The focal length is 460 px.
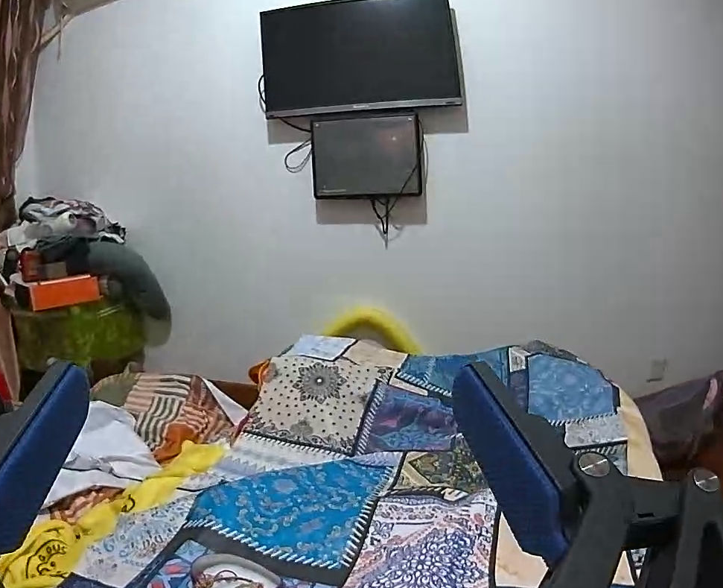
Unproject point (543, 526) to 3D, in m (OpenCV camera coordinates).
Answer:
(0.038, 0.046, 0.077)

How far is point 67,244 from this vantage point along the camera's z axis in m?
1.52

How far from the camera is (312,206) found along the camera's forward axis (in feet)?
5.69

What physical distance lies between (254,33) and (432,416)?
157.0 cm

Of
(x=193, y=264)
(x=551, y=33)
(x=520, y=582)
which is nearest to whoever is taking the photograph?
(x=520, y=582)

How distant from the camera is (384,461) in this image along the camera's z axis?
72.1 centimetres

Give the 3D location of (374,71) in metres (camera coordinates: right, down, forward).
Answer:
(0.073, -0.782, 1.508)

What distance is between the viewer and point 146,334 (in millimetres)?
1971

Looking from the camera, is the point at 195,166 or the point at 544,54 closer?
the point at 544,54

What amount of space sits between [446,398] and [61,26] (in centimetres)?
245.9

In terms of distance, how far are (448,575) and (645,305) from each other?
1605 mm

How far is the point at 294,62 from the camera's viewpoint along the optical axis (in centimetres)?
154.2

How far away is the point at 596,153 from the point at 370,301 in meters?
1.04

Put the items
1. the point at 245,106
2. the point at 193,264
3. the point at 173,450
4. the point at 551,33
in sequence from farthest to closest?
the point at 193,264, the point at 245,106, the point at 551,33, the point at 173,450

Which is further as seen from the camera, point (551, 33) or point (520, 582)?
point (551, 33)

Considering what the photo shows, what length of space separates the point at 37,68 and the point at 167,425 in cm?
207.6

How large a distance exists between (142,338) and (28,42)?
1.67m

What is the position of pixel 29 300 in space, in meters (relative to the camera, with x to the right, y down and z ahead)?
(-1.285, 0.059, 1.467)

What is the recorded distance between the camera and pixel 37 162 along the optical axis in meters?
1.90

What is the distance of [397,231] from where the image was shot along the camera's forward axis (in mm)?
1703

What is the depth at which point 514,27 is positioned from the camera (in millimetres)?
1449

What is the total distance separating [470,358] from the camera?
1.10 m

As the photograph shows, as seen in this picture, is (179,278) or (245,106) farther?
(179,278)
